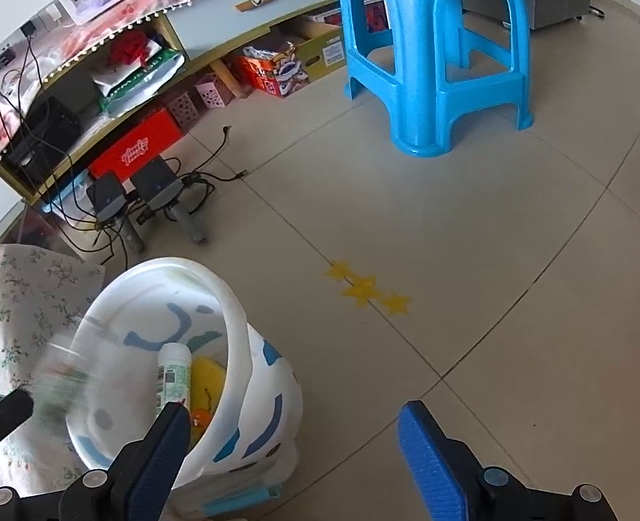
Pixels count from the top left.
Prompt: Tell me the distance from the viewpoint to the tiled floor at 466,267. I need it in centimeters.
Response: 56.5 cm

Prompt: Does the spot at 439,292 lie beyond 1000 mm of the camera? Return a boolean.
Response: False

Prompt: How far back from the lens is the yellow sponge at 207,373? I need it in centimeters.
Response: 34.7 cm

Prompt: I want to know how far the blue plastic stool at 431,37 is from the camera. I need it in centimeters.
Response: 53.1 cm

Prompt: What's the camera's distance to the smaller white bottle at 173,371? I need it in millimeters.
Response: 329 mm

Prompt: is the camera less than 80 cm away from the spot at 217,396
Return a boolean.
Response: True

